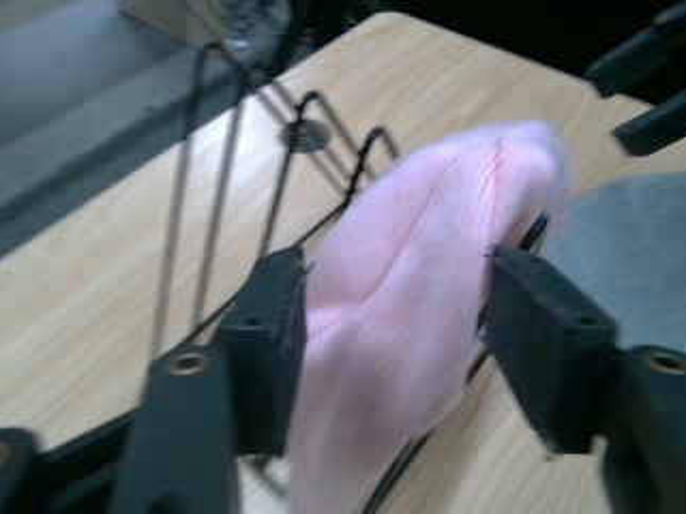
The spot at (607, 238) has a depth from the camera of 0.352 metres.
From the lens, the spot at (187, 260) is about 0.346 metres away.
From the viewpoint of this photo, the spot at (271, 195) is 0.384 metres away.
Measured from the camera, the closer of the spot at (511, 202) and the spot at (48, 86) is the spot at (511, 202).
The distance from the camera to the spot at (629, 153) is 0.254 metres.
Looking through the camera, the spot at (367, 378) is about 0.126 metres away.
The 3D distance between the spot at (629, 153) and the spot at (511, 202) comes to 0.188 metres.
